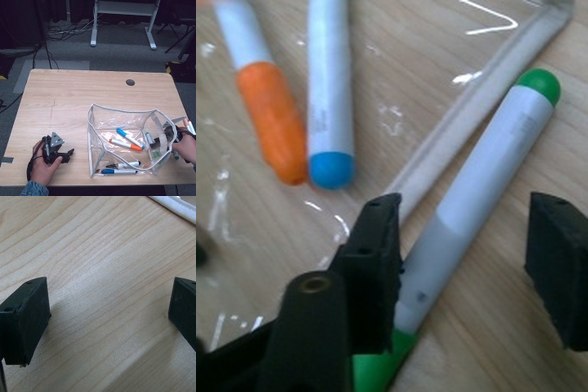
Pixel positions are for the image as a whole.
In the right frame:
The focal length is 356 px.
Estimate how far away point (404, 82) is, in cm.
13.2
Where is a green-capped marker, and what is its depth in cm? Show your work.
Position in the image: (489, 164)
Edge pixels: (431, 217), (471, 241)
Span in the image = √((471 - 431)² + (241 - 217)²) = 47 px
Real span ≈ 1.4 cm
Depth = focal length × real span / span in the image = 356 × 1.4 / 47 = 10.6 cm
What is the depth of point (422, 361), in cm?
11.1
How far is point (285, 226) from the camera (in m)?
0.131
